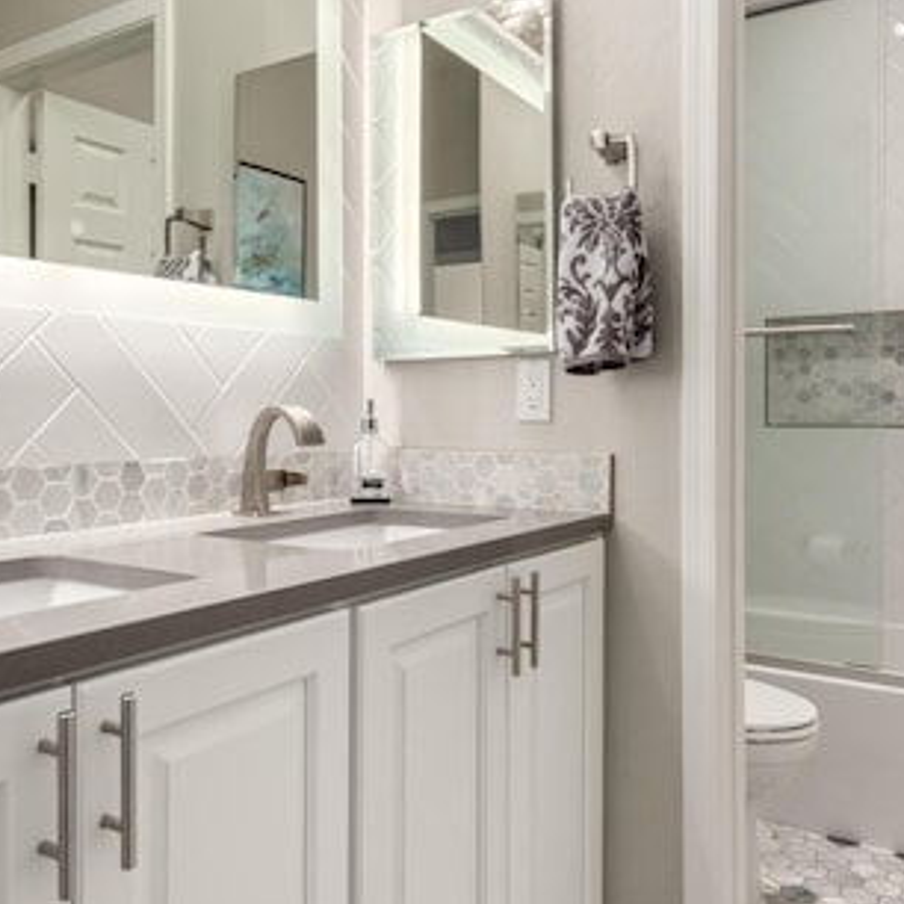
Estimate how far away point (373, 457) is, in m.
1.89
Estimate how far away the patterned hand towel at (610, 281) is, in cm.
156.6
